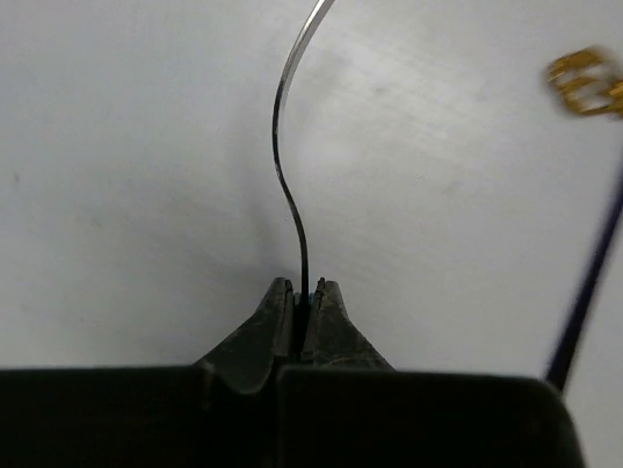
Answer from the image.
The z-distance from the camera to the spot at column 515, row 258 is 186 mm.
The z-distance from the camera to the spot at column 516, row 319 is 190 mm.
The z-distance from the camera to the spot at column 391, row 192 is 180 mm.
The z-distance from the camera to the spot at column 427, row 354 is 192 mm.
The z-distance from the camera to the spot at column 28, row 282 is 185 mm.
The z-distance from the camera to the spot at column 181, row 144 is 176 mm.
